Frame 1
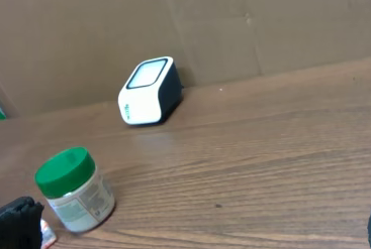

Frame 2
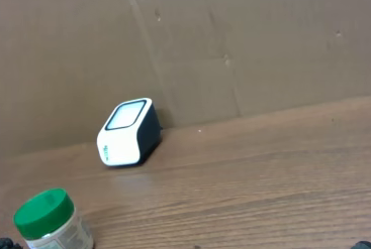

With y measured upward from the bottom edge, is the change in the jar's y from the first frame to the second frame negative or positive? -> negative
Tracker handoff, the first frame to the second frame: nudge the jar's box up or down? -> down
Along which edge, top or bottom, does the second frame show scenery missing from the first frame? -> top
